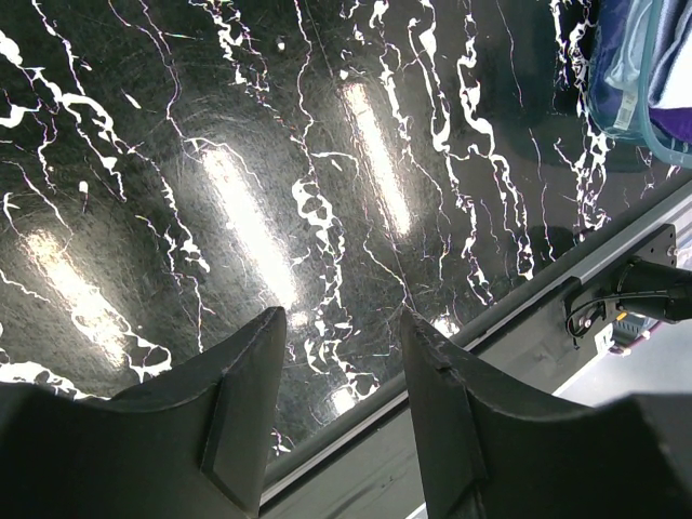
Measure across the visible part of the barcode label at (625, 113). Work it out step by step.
Actual span ≈ 3.3 cm
Endpoints: (621, 128), (632, 92)
Span in the image = √((632 - 621)² + (128 - 92)²) = 38 px
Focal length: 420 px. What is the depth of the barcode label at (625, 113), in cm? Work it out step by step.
Distance from the camera = focal length · actual span / span in the image = 420 · 3.3 / 38 = 36.5 cm
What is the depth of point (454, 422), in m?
0.076
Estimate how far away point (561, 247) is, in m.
0.457
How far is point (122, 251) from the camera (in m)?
0.268
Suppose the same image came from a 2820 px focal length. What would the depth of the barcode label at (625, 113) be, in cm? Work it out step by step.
Distance from the camera = focal length · actual span / span in the image = 2820 · 3.3 / 38 = 244.9 cm
